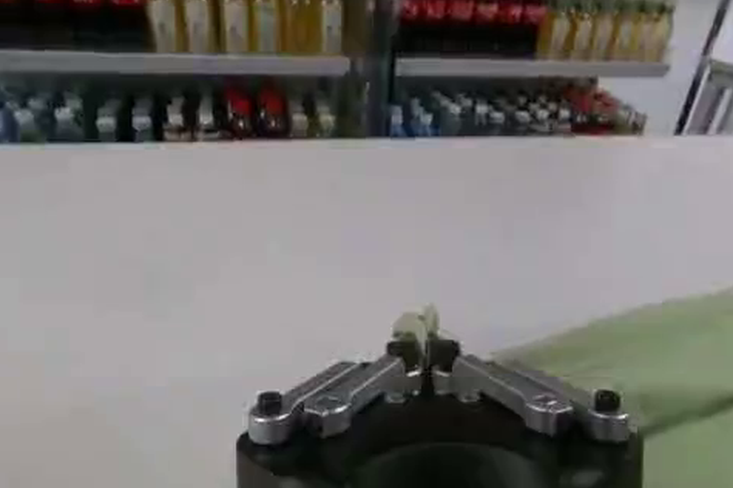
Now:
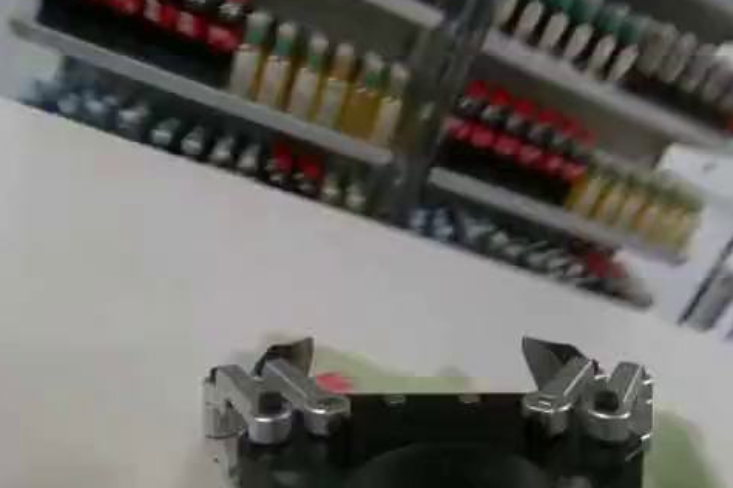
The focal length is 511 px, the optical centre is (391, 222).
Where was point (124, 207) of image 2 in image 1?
[112, 219]
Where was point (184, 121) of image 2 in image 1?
[123, 98]
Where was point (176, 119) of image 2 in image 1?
[115, 99]
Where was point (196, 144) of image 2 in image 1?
[144, 119]
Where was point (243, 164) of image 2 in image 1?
[201, 123]
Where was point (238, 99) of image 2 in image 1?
[169, 55]
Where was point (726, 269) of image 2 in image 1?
[711, 62]
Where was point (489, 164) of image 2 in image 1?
[450, 35]
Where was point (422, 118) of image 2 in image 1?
[367, 9]
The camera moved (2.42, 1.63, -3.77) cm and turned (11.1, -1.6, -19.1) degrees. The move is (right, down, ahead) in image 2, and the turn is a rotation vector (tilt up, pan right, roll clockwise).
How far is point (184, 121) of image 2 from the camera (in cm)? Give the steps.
Match in image 1: (123, 98)
Lens distortion: small
With the camera's turn undone = (123, 98) rotated by (-11.1, 1.6, 19.1) degrees = (188, 125)
Disparity in x = 188 - 184 = 4 px, too small to triangulate
Depth by eye ≈ 138.0 cm
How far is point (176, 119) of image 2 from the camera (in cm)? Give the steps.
Match in image 1: (115, 99)
Lens distortion: small
With the camera's turn undone = (115, 99) rotated by (-11.1, 1.6, 19.1) degrees = (180, 124)
Disparity in y = 124 - 119 = 5 px, too small to triangulate
Depth by eye ≈ 136.3 cm
